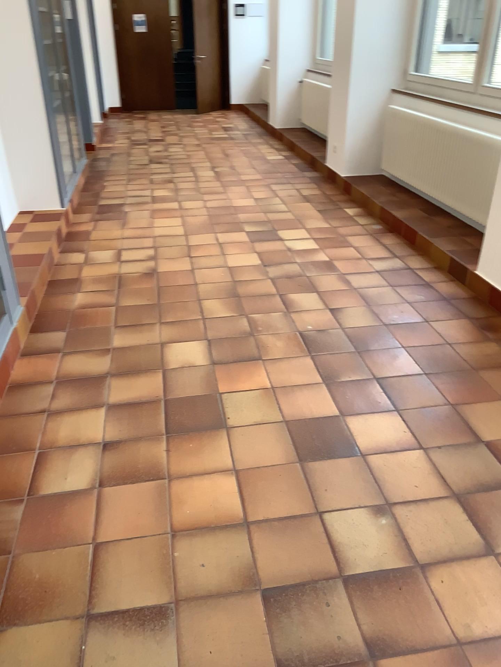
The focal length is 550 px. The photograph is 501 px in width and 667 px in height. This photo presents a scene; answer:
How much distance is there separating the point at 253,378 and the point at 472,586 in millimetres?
1298

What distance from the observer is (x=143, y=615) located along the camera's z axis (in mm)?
1560

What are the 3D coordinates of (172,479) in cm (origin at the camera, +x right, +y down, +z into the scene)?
(-28, 57, 204)

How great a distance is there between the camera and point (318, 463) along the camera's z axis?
2111 millimetres

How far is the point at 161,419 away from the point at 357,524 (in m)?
0.94

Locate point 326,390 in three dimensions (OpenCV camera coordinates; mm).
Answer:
(353, 298, 2545)

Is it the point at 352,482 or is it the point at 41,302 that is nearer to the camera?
the point at 352,482

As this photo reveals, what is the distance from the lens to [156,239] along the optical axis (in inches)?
173

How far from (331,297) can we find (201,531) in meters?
1.95

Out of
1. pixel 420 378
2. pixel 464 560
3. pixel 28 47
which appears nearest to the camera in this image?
pixel 464 560

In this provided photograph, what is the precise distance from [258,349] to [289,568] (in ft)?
4.38

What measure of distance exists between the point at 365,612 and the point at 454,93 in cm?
426

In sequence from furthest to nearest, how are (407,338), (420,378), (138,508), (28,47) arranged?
(28,47)
(407,338)
(420,378)
(138,508)

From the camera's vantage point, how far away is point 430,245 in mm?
4109

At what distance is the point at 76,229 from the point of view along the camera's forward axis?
15.0ft

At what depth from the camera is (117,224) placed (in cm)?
473

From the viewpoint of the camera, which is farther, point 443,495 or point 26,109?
point 26,109

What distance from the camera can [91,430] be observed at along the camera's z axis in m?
2.30

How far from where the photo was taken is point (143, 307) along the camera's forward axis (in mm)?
3322

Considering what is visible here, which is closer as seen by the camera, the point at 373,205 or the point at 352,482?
the point at 352,482

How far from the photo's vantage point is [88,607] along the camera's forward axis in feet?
5.18

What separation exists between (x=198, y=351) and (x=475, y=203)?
2.52m

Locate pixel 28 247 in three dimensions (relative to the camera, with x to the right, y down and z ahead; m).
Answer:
(-1.54, -0.55, 3.86)
